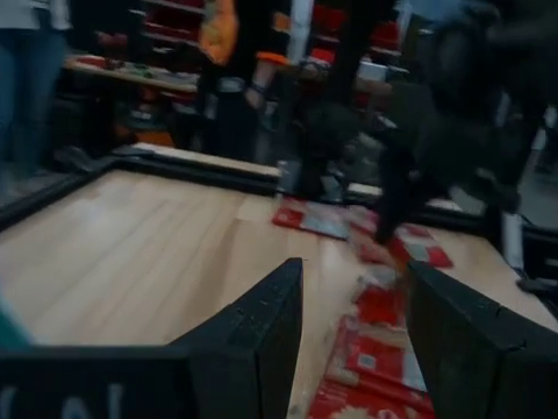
- Up or down in my own frame, to aim at the barcode at (x=366, y=361)?
a: up b: down
- b
- How far is the barcode at (x=366, y=361) in front of your fingers, counting only the gripper's forward direction?
a: 0.169 meters b: 0.239 meters
- a
